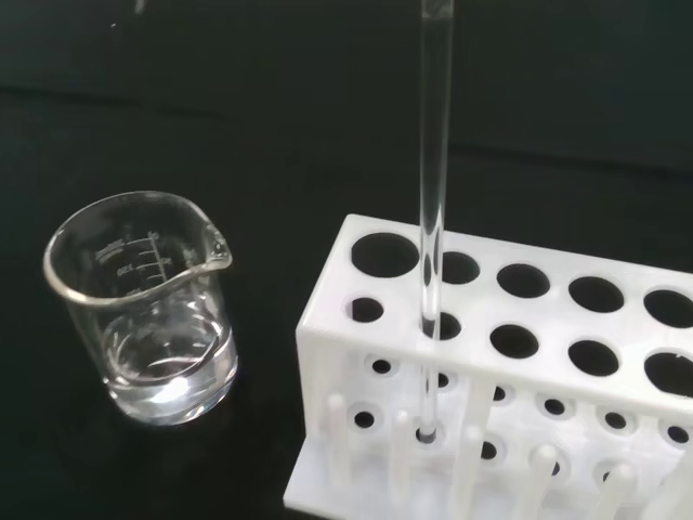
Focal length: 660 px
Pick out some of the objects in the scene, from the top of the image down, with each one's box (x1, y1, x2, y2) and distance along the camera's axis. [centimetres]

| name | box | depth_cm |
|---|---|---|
| clear glass rod | [418, 0, 454, 443] | 17.2 |
| glass beaker | [43, 192, 237, 425] | 32.7 |
| white test tube rack | [285, 216, 693, 520] | 23.9 |

